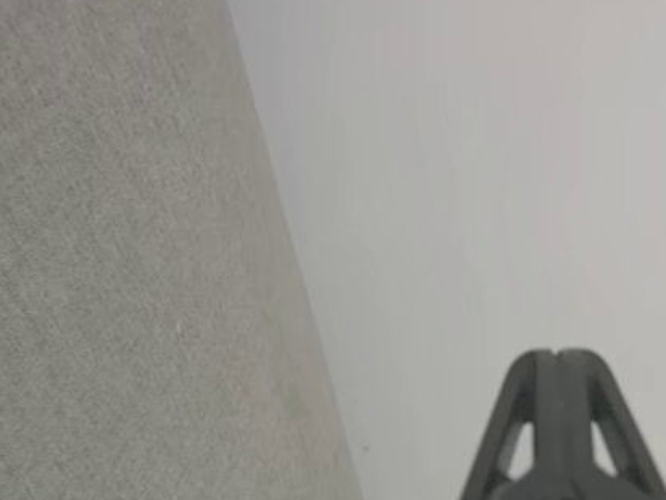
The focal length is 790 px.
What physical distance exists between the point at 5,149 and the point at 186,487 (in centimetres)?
14.4

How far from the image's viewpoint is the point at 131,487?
0.29m

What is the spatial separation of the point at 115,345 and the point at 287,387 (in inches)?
5.97

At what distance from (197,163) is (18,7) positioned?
0.345 feet

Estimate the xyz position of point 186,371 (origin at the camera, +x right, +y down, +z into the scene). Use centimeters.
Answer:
(-5.3, 4.6, 32.5)

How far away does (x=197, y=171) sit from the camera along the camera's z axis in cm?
34.3

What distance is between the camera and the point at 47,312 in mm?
253

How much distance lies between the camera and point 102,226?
0.919 feet

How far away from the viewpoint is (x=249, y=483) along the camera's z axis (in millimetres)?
373

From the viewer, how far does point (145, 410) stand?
298 millimetres

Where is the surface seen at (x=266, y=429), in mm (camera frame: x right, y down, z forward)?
(-30, 84, 395)

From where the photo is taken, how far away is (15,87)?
245 mm

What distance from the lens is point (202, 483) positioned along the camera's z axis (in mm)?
332

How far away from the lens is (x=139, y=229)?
0.984 ft

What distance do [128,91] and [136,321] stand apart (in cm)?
7.8

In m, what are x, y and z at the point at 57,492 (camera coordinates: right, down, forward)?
(-0.076, 0.069, 0.253)
